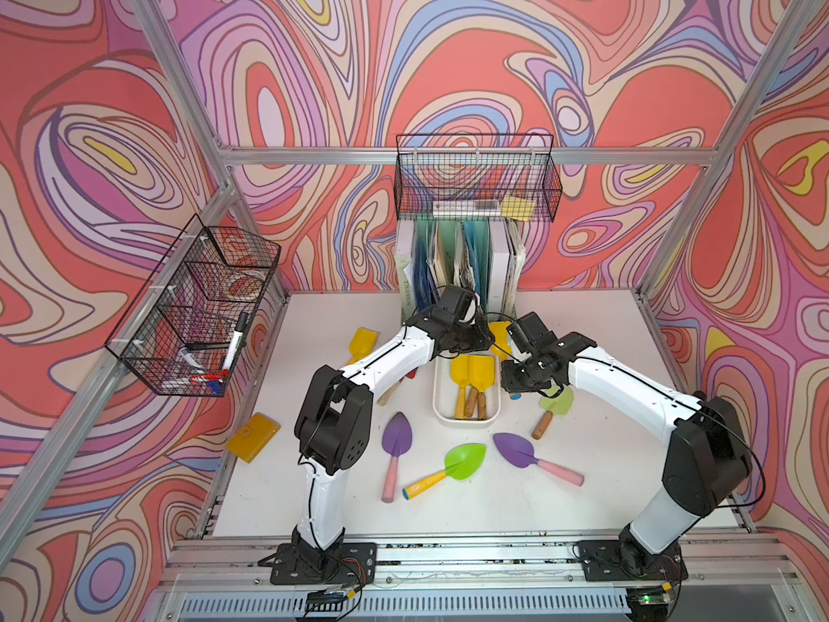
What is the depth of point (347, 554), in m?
0.757
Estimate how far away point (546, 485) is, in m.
0.849
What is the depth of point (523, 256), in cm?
95.3
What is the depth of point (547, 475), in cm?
85.9
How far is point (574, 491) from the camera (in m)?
0.839
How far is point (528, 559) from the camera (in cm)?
76.8
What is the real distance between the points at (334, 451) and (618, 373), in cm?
41.9
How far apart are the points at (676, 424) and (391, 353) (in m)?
0.403
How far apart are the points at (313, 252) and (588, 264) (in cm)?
85.1
